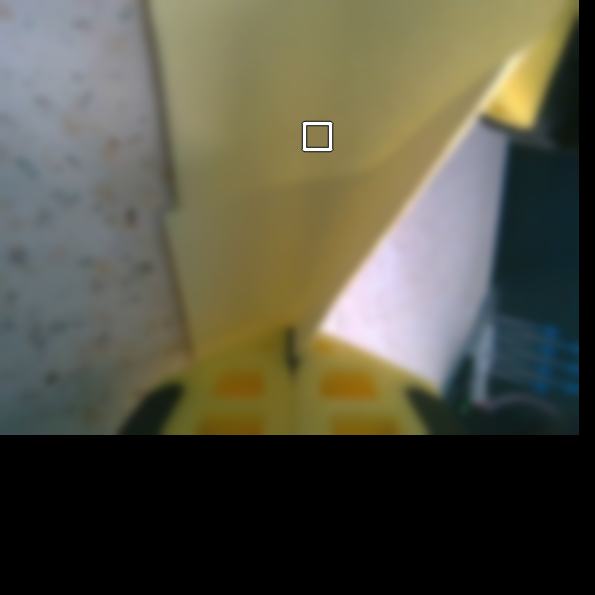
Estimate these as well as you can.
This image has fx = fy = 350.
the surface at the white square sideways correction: Right by 5 mm.
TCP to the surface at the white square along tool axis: 14 mm.
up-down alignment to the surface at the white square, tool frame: Up by 52 mm.
